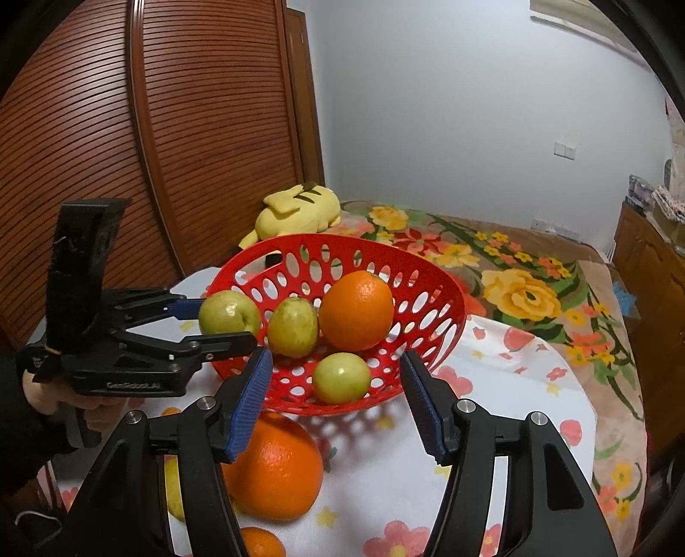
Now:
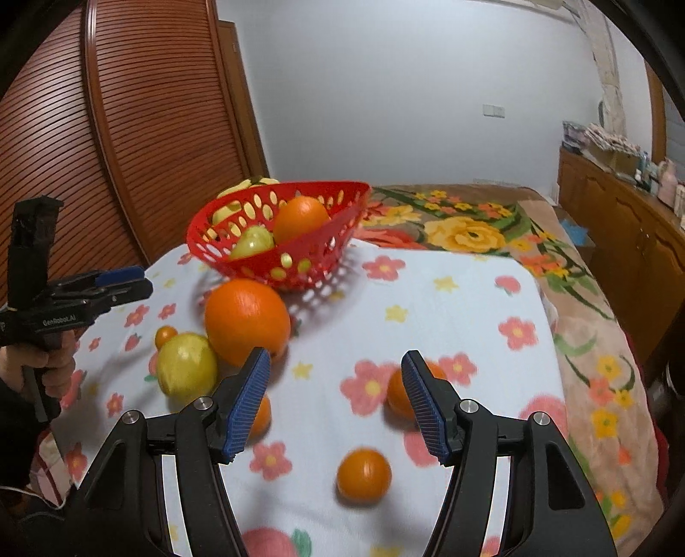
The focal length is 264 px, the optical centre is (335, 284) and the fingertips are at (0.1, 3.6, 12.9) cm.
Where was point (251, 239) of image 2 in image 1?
[289, 322]
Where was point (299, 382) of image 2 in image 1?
[320, 530]
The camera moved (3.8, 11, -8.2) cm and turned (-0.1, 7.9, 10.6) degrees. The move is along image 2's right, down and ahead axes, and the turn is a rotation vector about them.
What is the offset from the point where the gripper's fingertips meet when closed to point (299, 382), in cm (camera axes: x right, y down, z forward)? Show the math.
Same point in image 1: (320, 530)
Lens distortion: too large to triangulate
Depth ≈ 22.5 cm
Right of the camera ≈ -3.3 cm
Down from the camera ≈ 8.9 cm
From the fingertips = (right, down, depth) − fingertips = (-3.3, 8.9, 22.5) − (0.1, 3.6, 12.9) = (-3.4, 5.3, 9.6) cm
Would the fingertips close on that exact spot? no
